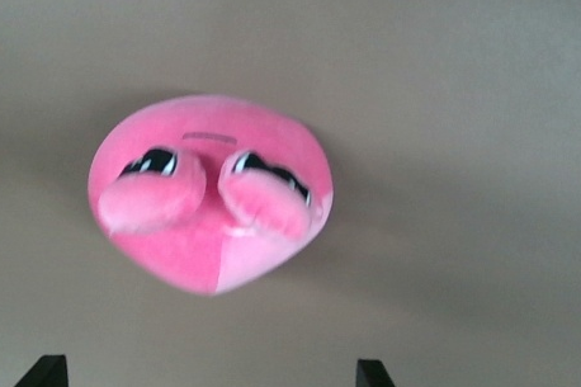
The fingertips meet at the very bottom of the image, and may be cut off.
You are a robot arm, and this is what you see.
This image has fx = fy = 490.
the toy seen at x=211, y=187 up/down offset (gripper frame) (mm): up by 49
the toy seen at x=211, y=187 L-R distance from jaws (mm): left by 10
